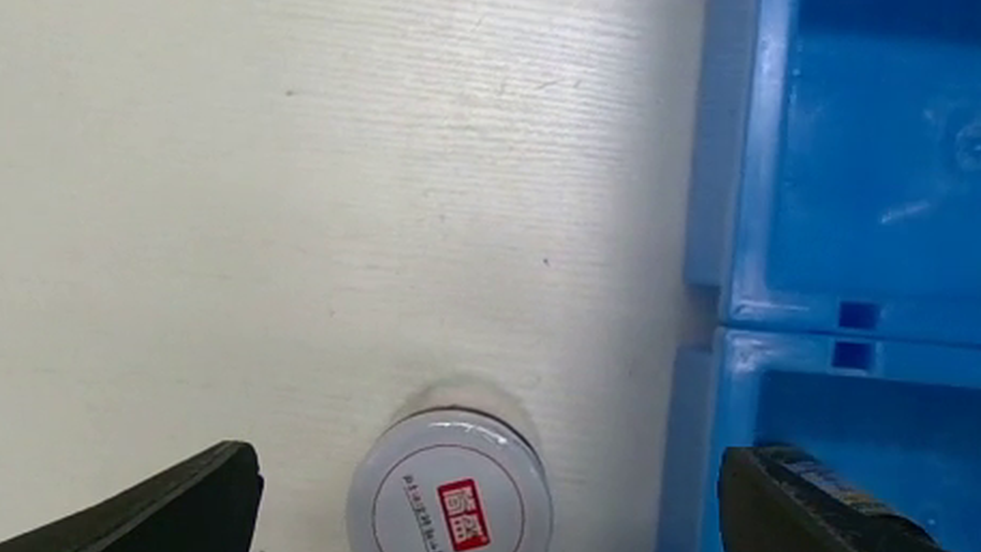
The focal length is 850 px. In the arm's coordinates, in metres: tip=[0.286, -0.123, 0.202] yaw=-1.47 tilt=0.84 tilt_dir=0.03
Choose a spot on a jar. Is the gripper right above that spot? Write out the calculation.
Jar: at (451, 512)
Spot straight below the gripper: (473, 408)
Offset right in the image ≈ -0.007 m
Offset up in the image ≈ -0.029 m
Image right, in the arm's axes = (cos(yaw), sin(yaw)) = (cos(-1.47), sin(-1.47)) = (0.101, -0.995)
Image up, in the arm's axes = (-sin(yaw), cos(yaw)) = (0.995, 0.101)
Move = offset right × image right + offset up × image up = -0.007 × (0.101, -0.995) + (-0.029) × (0.995, 0.101) = (-0.030, 0.004) m
Goal = tip + move = (0.286, -0.123) + (-0.030, 0.004) = (0.256, -0.119) m
Length of the move = √((-0.030)² + 0.004²) = 0.030 m
Lined up (within 0.02 m)? 0.030 ≥ 0.02, so no
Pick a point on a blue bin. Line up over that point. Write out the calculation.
Blue bin: at (962, 59)
Spot straight below the gripper: (473, 408)
Offset right in the image ≈ 0.192 m
Offset up in the image ≈ 0.129 m
Image right, in the arm's axes = (cos(yaw), sin(yaw)) = (cos(-1.47), sin(-1.47)) = (0.101, -0.995)
Image up, in the arm's axes = (-sin(yaw), cos(yaw)) = (0.995, 0.101)
Move = offset right × image right + offset up × image up = 0.192 × (0.101, -0.995) + 0.129 × (0.995, 0.101) = (0.148, -0.178) m
Goal = tip + move = (0.286, -0.123) + (0.148, -0.178) = (0.434, -0.301) m
Length of the move = √(0.148² + (-0.178)²) = 0.231 m
Lined up to begin with (within 0.02 m)? 0.231 ≥ 0.02, so no
